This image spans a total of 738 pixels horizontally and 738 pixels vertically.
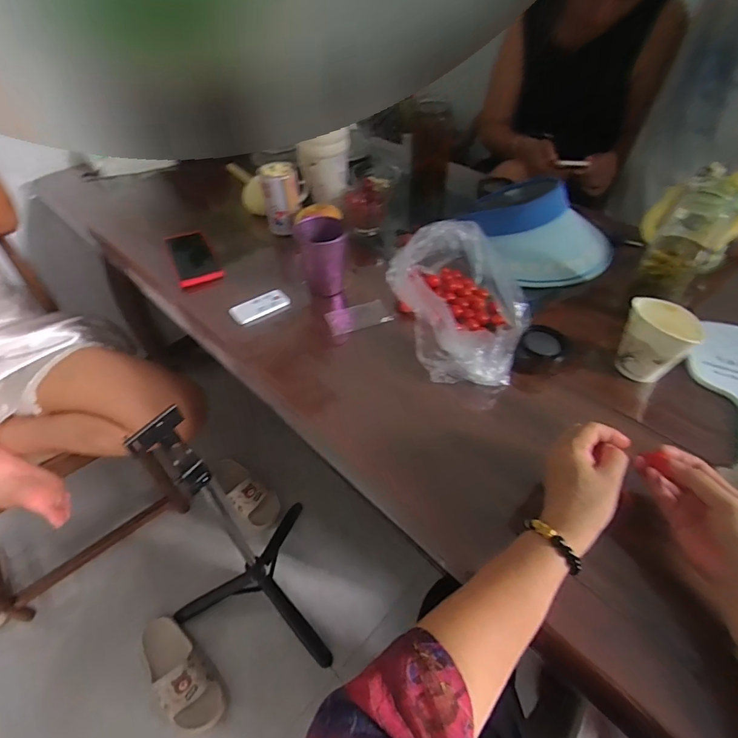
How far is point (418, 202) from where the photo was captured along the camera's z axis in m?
0.964

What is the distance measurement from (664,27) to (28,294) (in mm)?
1508

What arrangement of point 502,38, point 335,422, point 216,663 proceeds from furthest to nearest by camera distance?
point 502,38 > point 216,663 > point 335,422

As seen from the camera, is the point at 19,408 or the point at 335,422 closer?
the point at 335,422

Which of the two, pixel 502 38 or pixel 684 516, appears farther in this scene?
pixel 502 38

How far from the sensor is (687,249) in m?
0.562

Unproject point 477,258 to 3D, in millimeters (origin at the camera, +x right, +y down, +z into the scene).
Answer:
(165, -168, 653)

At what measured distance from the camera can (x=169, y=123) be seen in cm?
116.8

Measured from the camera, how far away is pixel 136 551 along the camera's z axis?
1103 millimetres

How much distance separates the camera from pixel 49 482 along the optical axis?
0.808m

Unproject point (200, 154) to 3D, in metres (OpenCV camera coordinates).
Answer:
(-0.464, -0.593, 1.187)

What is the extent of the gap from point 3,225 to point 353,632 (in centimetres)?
115.9

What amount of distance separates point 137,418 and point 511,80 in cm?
126.5

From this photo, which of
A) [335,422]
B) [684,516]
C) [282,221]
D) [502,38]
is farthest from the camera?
[502,38]

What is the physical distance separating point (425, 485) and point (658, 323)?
0.336 metres

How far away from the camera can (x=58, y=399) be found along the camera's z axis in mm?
805

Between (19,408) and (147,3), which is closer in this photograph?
(19,408)

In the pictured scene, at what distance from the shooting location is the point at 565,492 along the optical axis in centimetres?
38.8

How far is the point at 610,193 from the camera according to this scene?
1040mm

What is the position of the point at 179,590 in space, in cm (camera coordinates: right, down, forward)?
(-47.2, 55.2, 107.3)

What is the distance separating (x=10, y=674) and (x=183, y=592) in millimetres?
414

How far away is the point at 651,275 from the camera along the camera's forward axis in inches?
23.27

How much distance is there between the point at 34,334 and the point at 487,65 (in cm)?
133.8
